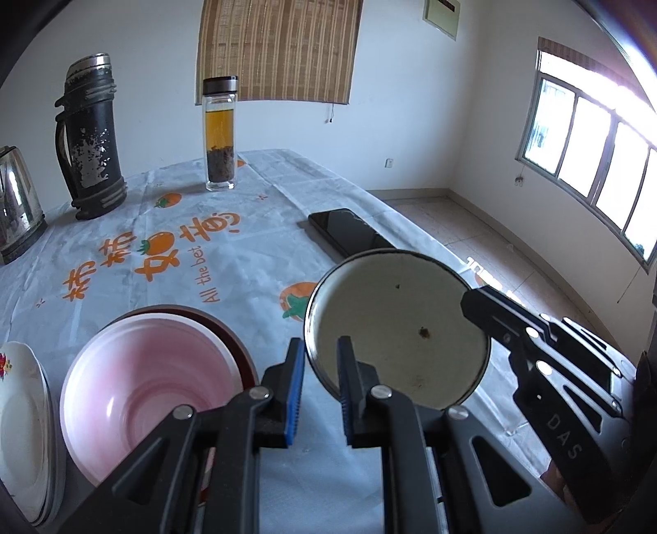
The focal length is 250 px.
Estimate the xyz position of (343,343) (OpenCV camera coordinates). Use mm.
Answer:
(11, 29, 114)

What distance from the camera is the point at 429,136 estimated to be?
7.412 feet

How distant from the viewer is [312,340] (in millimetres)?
135

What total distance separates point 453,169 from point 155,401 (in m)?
3.56

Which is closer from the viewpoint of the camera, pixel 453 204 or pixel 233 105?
pixel 233 105

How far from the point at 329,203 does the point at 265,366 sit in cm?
31.1

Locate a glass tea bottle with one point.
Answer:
[220,136]

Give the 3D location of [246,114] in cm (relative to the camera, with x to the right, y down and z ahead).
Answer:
(-52.7, -117.1, 143.3)

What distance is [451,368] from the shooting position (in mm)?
138

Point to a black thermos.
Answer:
(93, 140)

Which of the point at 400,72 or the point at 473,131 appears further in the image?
the point at 473,131

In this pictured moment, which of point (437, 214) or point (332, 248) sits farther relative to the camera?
point (437, 214)

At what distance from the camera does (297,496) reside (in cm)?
11.7

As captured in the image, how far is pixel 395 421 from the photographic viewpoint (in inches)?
2.52

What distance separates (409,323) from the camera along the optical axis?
0.525 feet

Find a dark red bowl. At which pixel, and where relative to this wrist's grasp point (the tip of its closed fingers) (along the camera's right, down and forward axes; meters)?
[230, 337], offset (-0.053, -0.002, 0.007)

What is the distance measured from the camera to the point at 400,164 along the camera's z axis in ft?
7.68

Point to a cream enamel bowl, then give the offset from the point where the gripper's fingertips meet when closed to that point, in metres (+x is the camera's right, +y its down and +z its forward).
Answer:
[398, 325], offset (0.052, -0.005, 0.030)

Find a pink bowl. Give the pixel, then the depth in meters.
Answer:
(144,394), 0.133 meters

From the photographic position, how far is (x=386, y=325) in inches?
6.30

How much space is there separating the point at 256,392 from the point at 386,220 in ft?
1.23

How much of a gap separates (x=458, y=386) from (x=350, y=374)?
8.6 cm
